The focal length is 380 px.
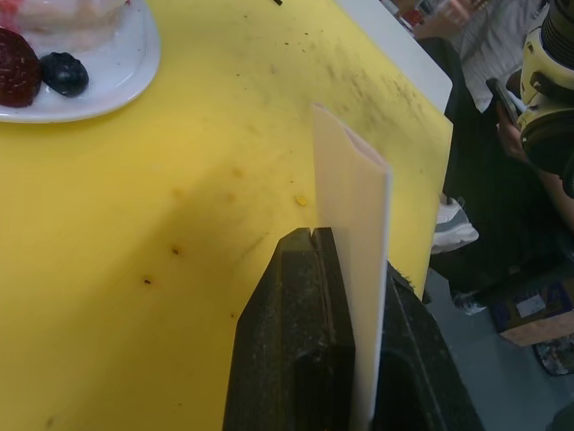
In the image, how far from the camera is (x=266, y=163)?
0.581 ft

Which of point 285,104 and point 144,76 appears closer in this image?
point 144,76

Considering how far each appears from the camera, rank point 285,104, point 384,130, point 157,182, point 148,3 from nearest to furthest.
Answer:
1. point 157,182
2. point 148,3
3. point 285,104
4. point 384,130

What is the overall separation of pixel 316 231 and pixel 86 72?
9.3 cm

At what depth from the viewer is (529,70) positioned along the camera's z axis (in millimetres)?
221

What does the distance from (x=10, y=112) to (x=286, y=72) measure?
16.1 cm

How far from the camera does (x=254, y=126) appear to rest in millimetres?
186

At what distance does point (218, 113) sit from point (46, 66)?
2.89 inches

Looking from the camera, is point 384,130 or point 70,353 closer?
point 70,353

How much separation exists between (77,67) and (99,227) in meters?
0.05

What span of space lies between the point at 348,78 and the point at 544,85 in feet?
0.42

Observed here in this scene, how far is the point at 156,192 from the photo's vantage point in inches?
5.18

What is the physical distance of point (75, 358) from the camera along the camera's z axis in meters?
0.09

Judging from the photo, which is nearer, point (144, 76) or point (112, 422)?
point (112, 422)

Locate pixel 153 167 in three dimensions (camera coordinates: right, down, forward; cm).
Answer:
(-4.7, -1.7, 13.6)

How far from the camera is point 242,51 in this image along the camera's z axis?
21.5 centimetres

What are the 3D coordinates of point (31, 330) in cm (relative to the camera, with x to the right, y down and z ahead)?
(-6.1, 2.7, 9.2)

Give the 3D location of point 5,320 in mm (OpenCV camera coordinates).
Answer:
(-66, 24, 90)

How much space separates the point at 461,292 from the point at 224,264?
38.98 inches

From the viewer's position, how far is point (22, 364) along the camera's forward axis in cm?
8.8

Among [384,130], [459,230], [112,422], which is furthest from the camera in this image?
[459,230]

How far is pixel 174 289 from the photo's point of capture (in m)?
0.12

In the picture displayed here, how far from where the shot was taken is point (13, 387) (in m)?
0.09
